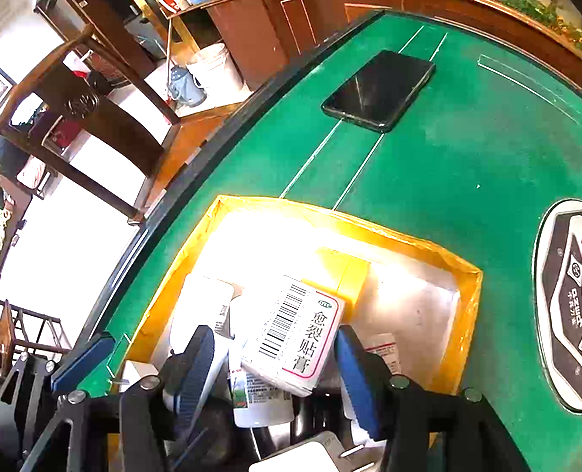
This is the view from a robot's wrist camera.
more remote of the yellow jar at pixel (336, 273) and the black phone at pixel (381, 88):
the black phone
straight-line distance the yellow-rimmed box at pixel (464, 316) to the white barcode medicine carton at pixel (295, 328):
8.9 cm
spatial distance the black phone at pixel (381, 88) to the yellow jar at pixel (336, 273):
21.7 cm
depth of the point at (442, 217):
17.2 cm
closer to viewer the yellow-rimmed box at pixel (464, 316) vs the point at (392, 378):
the point at (392, 378)
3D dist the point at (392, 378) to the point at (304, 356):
4.6 cm
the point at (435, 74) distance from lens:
24.3 cm
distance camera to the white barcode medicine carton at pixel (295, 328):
11.4 cm
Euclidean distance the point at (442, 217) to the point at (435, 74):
21.1 cm
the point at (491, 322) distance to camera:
13.2 cm
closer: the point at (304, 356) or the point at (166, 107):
the point at (304, 356)
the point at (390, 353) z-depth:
11.8 cm
